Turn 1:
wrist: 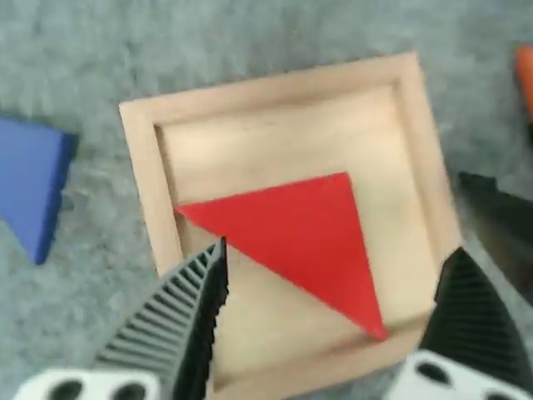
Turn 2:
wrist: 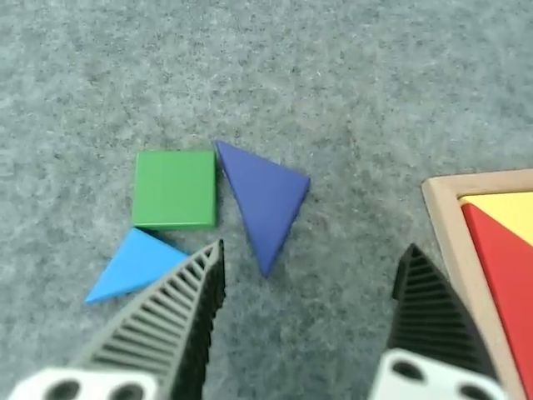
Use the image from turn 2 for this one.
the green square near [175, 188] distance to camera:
16 cm
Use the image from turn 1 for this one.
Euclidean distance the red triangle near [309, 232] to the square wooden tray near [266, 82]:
6 cm
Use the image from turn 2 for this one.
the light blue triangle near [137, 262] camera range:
15 cm
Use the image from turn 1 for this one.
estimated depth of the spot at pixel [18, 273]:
13 cm
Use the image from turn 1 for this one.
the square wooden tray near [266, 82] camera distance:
15 cm
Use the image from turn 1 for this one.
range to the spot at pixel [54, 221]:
14 cm
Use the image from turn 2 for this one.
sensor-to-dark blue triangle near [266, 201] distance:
16 cm
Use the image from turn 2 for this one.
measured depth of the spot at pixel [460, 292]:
16 cm
